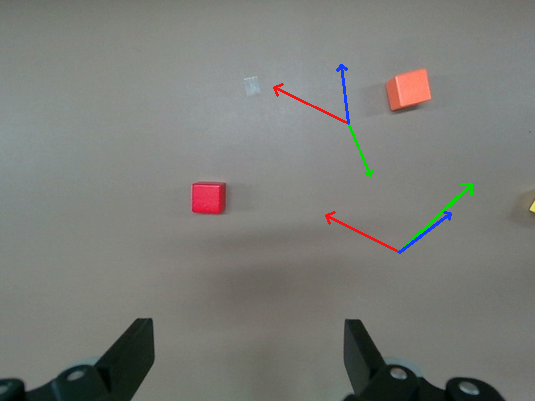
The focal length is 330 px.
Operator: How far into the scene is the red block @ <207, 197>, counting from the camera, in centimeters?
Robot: 53.5
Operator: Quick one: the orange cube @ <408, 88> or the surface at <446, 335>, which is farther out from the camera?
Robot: surface at <446, 335>
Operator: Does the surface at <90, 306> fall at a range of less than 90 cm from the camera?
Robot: yes
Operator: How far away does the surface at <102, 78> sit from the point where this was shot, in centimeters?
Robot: 55.7
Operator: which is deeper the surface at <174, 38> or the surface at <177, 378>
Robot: surface at <177, 378>
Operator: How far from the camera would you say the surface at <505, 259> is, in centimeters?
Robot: 58.7
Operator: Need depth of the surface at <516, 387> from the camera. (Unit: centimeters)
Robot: 62.2
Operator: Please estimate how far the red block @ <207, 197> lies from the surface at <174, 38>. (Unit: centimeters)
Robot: 27.7
